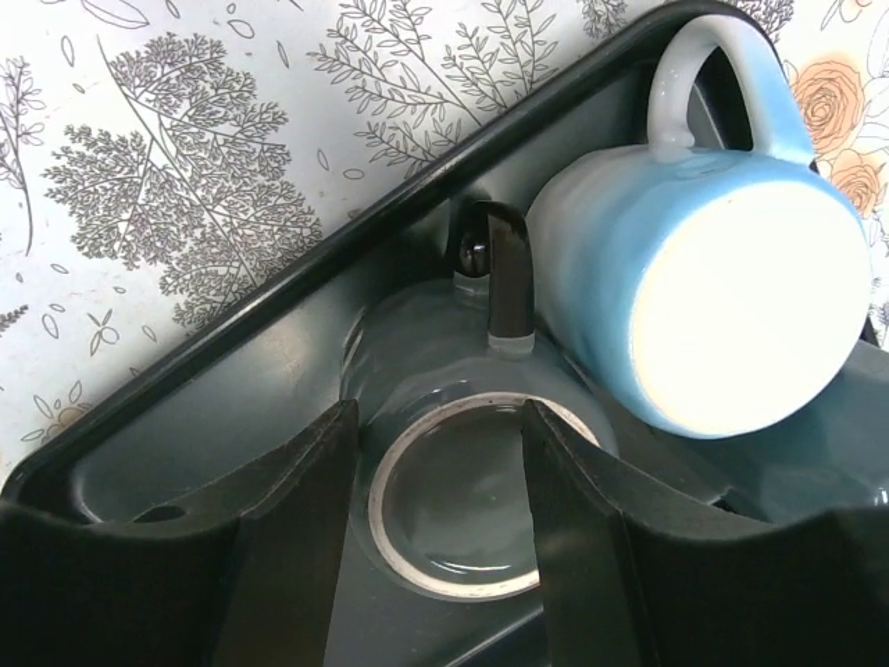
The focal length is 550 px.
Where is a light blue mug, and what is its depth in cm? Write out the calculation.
Pixel: (709, 278)
Endpoints: (603, 381), (809, 143)
Apparent span = √((809 - 603)² + (381 - 143)²) = 315 px
Physical span ≈ 8.2 cm
Distance from the camera = focal length × physical span / apparent span = 550 × 8.2 / 315 = 14.3 cm
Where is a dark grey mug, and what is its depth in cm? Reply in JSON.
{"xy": [464, 507], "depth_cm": 15.7}
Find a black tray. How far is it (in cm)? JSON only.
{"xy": [209, 418], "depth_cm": 22.8}
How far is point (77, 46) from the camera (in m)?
0.178
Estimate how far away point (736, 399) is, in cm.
15.4
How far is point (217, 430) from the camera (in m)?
0.231
